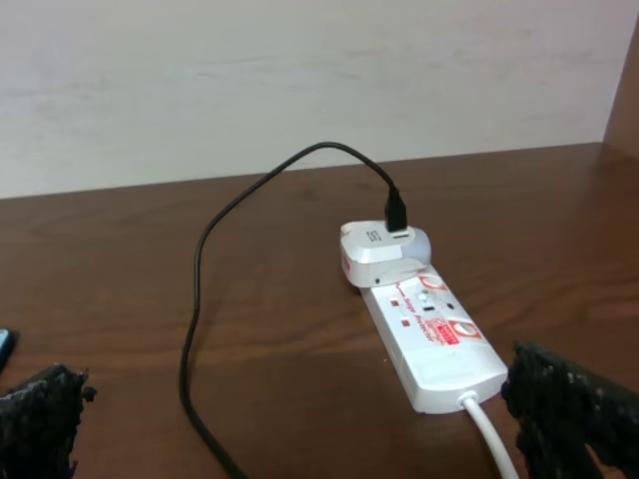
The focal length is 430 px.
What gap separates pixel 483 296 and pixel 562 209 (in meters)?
0.21

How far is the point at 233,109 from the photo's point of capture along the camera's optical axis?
0.55 m

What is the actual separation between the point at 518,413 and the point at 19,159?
631 mm

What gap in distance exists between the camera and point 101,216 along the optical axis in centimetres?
50.5

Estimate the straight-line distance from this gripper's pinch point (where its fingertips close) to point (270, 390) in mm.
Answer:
213

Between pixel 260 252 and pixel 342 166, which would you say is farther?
pixel 342 166

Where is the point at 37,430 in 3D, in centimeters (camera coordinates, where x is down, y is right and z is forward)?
(3.6, -5.3, 7.6)

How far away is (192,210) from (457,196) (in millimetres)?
323

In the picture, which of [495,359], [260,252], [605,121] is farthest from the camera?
[605,121]

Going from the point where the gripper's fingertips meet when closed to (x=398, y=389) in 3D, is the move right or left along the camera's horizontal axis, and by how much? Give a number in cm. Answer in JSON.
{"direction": "right", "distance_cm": 6.2}

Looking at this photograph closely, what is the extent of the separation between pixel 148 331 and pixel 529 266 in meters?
0.34

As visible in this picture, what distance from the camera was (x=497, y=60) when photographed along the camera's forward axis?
58.8cm

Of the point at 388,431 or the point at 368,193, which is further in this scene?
the point at 368,193

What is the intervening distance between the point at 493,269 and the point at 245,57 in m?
0.37

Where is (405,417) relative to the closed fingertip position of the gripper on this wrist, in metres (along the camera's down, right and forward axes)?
(0.078, 0.063, 0.185)

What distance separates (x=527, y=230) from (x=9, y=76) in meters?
0.61

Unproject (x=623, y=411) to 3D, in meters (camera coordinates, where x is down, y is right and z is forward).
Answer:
(0.026, 0.046, 0.070)

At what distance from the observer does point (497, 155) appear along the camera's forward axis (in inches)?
25.71

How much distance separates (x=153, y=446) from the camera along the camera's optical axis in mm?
257

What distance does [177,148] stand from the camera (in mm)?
563

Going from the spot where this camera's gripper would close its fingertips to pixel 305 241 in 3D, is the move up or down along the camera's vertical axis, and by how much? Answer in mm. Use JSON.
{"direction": "up", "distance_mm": 32}

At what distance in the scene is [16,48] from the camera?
465 millimetres

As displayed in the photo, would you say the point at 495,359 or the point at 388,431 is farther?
the point at 495,359

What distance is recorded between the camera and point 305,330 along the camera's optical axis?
1.130 ft

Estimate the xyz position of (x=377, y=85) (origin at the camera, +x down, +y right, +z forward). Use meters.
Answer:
(-0.201, 0.074, 0.573)

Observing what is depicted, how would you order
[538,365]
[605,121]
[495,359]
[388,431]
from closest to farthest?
1. [538,365]
2. [388,431]
3. [495,359]
4. [605,121]

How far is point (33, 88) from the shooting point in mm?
490
